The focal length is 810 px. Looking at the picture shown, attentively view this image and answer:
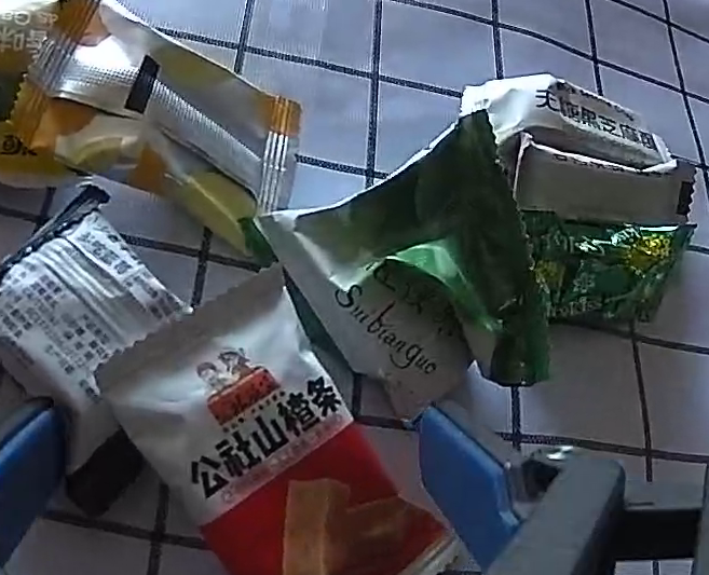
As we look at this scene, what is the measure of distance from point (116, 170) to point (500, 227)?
9.1 cm

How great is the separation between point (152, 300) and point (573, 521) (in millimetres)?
106

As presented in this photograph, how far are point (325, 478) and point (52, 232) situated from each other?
80 millimetres

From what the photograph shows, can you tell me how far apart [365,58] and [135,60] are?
8.1 centimetres

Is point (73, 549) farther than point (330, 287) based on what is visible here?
No

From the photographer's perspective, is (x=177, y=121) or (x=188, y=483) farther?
(x=177, y=121)

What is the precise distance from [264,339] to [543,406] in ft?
0.25

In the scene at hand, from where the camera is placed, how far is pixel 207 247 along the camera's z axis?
197 mm

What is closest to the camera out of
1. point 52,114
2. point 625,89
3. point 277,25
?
point 52,114

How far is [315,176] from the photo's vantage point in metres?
0.22

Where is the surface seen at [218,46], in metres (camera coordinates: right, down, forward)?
(-0.039, -0.070, 0.227)

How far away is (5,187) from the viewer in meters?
0.19

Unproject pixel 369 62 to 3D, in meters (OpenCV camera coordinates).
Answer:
(0.005, -0.068, 0.239)

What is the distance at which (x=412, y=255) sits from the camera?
17.9 centimetres

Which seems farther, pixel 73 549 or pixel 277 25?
pixel 277 25

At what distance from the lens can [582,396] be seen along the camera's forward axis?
206 millimetres

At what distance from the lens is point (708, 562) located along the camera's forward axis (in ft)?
0.25

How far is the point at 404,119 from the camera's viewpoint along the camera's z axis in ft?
0.76

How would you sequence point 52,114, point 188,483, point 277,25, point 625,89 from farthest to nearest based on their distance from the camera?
1. point 625,89
2. point 277,25
3. point 52,114
4. point 188,483

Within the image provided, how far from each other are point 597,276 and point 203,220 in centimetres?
10.2

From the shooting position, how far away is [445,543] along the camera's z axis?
0.569ft

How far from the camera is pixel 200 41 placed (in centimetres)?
22.6

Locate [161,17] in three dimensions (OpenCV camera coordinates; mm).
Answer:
(-57, -80, 226)
